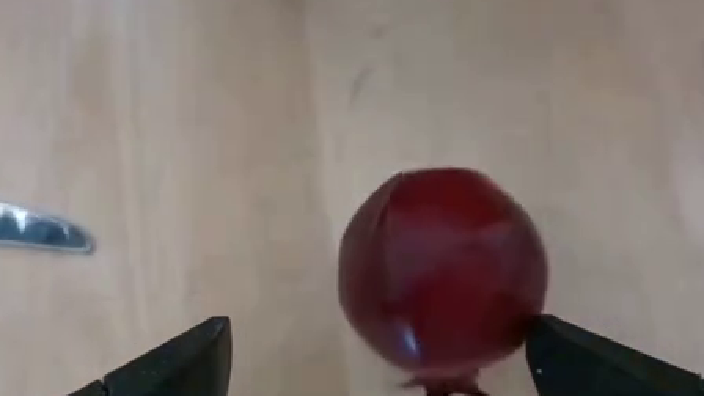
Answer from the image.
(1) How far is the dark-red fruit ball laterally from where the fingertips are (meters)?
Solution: 0.013 metres right
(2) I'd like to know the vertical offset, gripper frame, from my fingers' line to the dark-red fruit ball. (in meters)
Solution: 0.014 metres up
